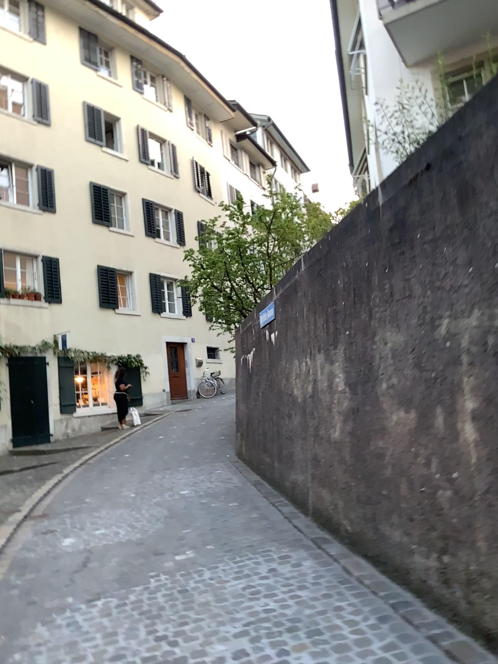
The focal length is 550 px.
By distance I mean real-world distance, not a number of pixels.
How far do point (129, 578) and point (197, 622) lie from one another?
3.31 feet

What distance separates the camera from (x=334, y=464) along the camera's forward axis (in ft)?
14.6

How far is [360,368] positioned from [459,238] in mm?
1430

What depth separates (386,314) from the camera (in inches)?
142

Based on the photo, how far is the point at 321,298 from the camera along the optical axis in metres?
4.84

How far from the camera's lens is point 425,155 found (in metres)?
3.10

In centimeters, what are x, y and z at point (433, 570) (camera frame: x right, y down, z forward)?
(99, 131, 295)

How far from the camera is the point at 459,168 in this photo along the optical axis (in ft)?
9.12

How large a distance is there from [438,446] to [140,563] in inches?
102

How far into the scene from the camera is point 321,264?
16.0ft

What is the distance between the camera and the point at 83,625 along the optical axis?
334cm

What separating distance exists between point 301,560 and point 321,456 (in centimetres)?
100

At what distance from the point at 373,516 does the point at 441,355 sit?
1362 millimetres

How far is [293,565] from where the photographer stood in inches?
152

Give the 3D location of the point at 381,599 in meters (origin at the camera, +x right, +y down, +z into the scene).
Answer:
(0.76, 1.57, 3.17)

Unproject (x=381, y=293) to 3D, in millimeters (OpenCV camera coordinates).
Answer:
(889, -211, 3680)

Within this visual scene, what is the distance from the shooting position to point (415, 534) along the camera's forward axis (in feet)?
10.4

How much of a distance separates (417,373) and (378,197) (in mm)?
1274
